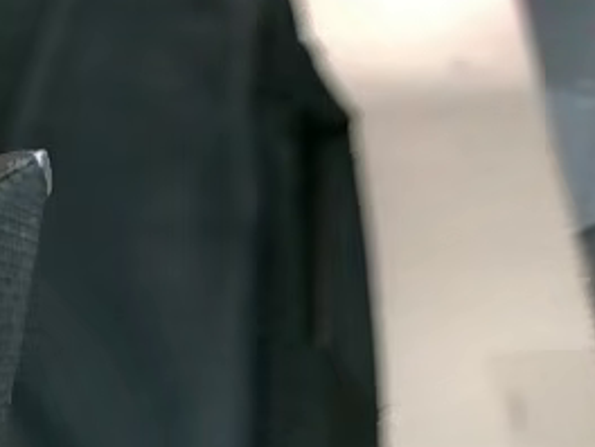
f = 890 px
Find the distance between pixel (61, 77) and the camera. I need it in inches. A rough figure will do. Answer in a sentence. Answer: Pixel (61, 77) has a depth from the camera of 12 in.
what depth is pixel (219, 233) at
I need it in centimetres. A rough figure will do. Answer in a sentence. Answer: The estimated depth of pixel (219, 233) from the camera is 28 cm.
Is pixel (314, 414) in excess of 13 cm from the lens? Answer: yes
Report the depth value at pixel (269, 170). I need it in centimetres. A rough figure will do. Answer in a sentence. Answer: The z-distance from the camera to pixel (269, 170) is 30 cm.
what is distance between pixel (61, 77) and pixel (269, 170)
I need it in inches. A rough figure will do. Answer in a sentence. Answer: Pixel (269, 170) lies at a distance from pixel (61, 77) of about 3 in.
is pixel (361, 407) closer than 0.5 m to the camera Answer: yes
